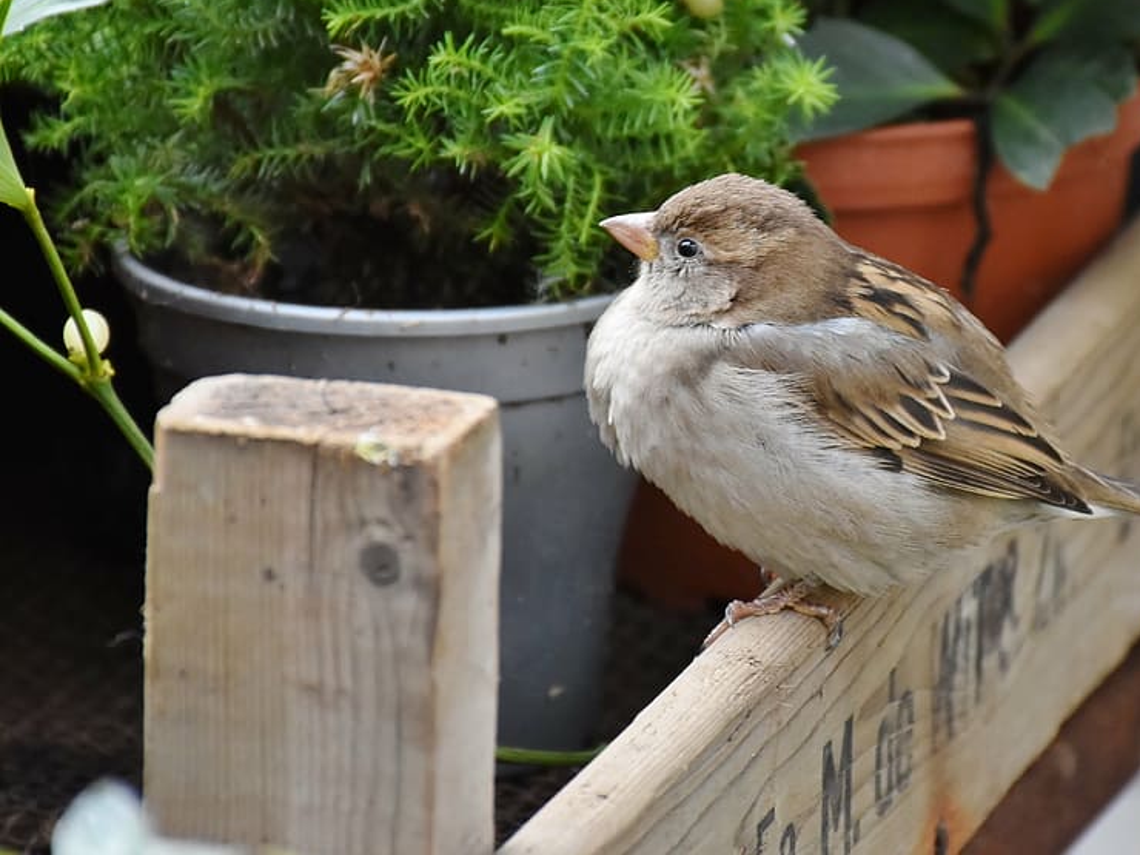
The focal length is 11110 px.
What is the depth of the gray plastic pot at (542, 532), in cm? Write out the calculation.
Endpoints: (129, 297), (612, 297)
Actual span ≈ 9.3 cm
Span in the image = 612 - 129 = 483 px
Depth = focal length × actual span / span in the image = 11110 × 9.3 / 483 = 213.9 cm
